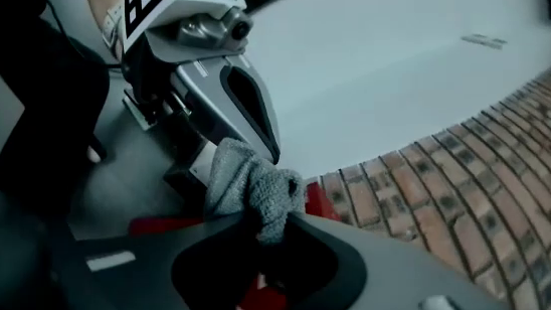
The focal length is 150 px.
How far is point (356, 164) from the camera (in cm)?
40.6
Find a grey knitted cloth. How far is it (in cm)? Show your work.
Pixel: (244, 182)
Endpoints: (210, 174), (291, 211)
Span in the image = √((291 − 210)² + (211 − 174)²) = 89 px
Real span ≈ 6.2 cm
Depth = focal length × real span ÷ span in the image = 150 × 6.2 ÷ 89 = 10.4 cm
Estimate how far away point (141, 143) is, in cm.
46.7
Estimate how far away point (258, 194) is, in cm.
9.6
